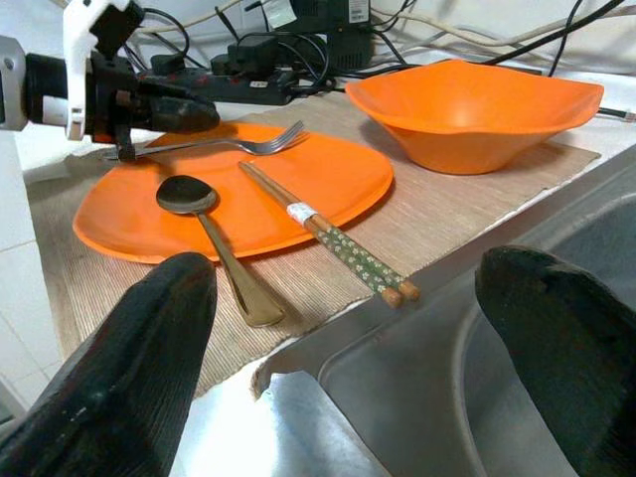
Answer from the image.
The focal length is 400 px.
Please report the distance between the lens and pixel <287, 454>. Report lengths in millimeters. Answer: 142
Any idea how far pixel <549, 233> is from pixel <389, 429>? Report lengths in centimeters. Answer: 18.3
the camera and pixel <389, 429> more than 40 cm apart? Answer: Nope
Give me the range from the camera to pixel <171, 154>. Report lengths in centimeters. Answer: 36.2
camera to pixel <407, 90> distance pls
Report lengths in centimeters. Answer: 39.6
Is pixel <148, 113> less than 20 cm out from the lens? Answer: Nope
